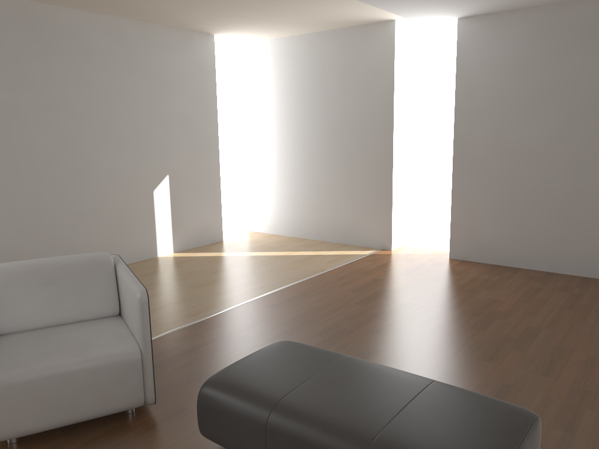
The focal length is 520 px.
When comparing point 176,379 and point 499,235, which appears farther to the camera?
point 499,235

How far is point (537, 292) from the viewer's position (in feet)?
14.7

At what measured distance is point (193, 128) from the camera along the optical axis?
6264mm

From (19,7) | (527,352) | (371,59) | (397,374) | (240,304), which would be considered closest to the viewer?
(397,374)

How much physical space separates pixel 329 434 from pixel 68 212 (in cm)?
410

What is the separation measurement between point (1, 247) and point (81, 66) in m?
1.88

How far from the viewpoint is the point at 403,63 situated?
593cm

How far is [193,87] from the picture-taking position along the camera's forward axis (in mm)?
6196

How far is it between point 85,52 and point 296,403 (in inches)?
173

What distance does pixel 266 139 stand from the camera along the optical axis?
23.1 feet

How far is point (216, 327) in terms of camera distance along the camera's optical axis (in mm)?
3791

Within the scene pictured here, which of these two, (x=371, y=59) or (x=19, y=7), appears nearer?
(x=19, y=7)

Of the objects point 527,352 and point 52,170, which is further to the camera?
point 52,170

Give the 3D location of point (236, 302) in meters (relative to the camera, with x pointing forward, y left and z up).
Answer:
(4.35, 0.53, -0.65)

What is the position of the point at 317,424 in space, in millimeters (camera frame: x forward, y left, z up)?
(1926, -66, -744)

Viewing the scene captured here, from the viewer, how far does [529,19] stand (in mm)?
4874

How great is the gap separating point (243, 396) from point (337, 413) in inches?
16.4

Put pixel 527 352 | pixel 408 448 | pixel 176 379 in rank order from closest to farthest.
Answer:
pixel 408 448 → pixel 176 379 → pixel 527 352

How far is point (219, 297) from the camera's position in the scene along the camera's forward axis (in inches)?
176

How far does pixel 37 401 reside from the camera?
91.8 inches

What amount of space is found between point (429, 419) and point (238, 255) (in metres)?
4.27

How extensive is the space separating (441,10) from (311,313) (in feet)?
10.3

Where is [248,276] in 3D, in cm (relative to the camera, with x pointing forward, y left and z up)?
(513, 50, -51)
